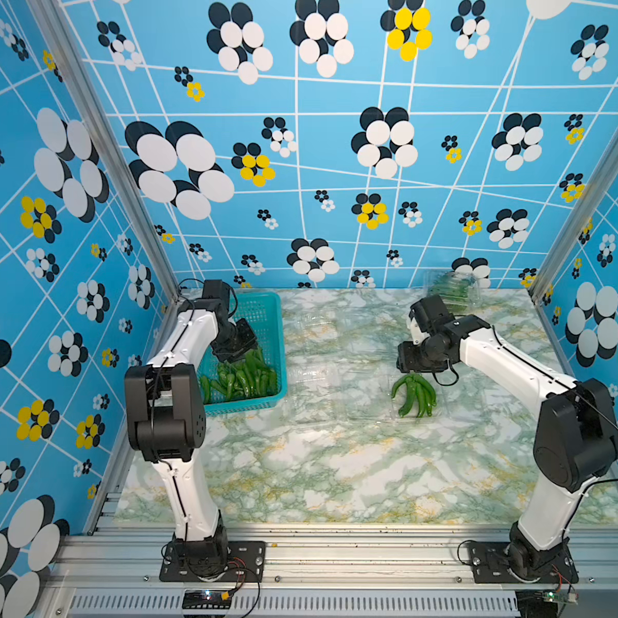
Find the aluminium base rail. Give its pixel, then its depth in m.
(315, 568), 0.745 m
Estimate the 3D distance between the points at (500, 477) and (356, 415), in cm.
35.5
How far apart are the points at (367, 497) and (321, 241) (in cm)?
70.3
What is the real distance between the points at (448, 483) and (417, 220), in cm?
68.9
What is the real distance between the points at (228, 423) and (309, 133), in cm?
72.8
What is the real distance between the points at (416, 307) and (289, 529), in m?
0.54
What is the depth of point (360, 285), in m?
1.26
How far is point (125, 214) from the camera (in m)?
0.99
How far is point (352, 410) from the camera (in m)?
0.97
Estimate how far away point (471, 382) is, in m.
1.02
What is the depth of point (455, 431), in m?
0.93
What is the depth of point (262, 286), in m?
1.24
